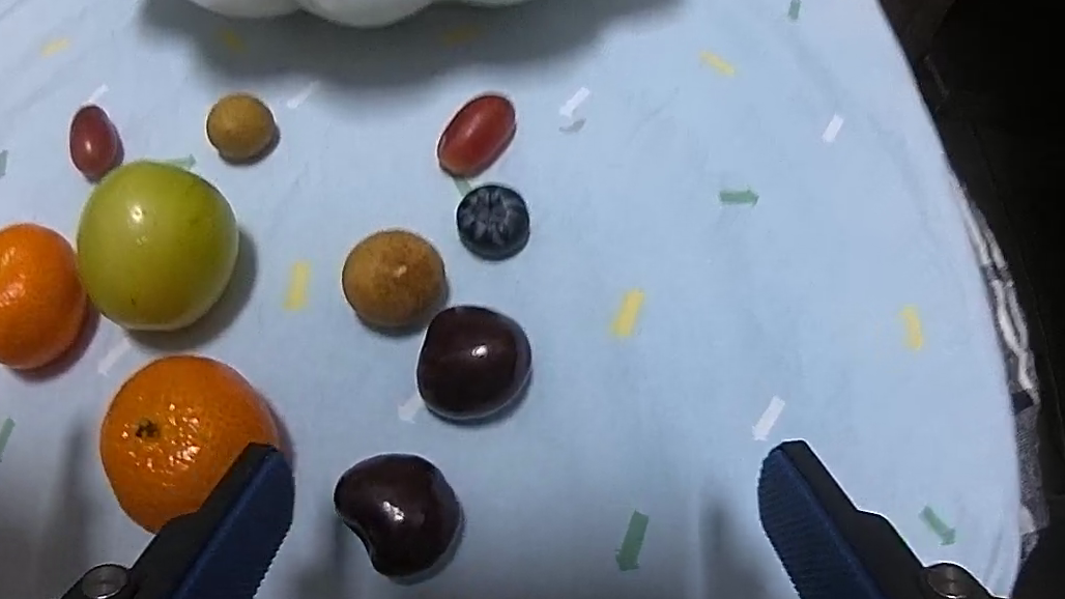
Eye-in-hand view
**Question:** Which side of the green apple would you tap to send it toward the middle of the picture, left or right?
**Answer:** Left.

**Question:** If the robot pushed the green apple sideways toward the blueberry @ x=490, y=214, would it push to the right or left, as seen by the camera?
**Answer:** Right.

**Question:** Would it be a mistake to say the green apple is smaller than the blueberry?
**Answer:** Yes.

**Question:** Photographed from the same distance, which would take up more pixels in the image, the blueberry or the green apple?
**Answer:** The green apple.

